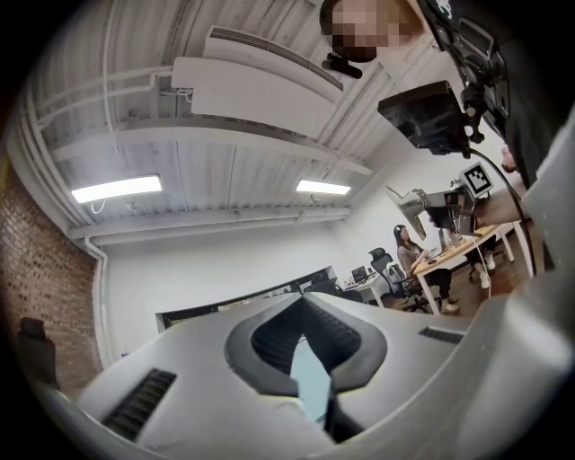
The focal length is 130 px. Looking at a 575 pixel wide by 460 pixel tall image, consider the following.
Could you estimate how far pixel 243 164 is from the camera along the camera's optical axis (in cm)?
167.4

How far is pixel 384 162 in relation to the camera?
224.0 centimetres

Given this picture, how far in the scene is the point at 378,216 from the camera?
8.222 ft

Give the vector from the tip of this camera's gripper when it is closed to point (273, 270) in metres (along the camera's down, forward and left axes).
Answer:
(0.738, 2.184, 0.319)

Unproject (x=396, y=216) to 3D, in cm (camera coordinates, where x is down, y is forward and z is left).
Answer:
(-17.4, 220.4, -202.2)

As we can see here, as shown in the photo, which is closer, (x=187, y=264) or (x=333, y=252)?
(x=187, y=264)

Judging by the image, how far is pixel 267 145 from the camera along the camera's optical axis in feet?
4.205

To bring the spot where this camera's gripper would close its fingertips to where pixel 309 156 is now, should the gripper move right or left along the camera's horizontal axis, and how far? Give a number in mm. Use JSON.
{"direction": "right", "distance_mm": 226}

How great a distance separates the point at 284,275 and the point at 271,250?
51.9 cm

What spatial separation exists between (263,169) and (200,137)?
1027 millimetres

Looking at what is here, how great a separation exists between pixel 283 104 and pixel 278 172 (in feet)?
3.692

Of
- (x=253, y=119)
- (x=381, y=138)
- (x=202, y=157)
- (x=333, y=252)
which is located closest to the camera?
(x=253, y=119)

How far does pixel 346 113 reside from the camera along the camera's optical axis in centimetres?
145.3

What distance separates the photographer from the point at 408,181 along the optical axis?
1978 mm

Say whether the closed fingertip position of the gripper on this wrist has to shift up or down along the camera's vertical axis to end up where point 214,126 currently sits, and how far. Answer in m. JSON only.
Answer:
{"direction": "up", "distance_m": 0.957}

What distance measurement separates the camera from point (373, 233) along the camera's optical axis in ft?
8.547

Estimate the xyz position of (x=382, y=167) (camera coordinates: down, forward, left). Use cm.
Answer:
(-121.0, 235.0, -187.8)

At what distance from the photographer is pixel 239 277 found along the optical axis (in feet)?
6.563

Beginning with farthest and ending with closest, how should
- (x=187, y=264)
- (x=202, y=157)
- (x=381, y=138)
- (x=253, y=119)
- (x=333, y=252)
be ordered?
(x=333, y=252), (x=381, y=138), (x=187, y=264), (x=202, y=157), (x=253, y=119)

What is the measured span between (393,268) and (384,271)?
135 millimetres

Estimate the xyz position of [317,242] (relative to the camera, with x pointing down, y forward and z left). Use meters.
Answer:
(0.368, 3.026, -0.601)

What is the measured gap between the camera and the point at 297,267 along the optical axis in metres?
2.515

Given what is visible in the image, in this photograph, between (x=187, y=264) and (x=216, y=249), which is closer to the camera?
(x=187, y=264)

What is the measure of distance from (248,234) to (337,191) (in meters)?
1.744

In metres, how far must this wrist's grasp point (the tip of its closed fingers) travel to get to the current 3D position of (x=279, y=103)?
1.402

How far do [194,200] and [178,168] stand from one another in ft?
2.012

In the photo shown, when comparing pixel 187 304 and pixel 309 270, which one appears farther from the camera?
pixel 309 270
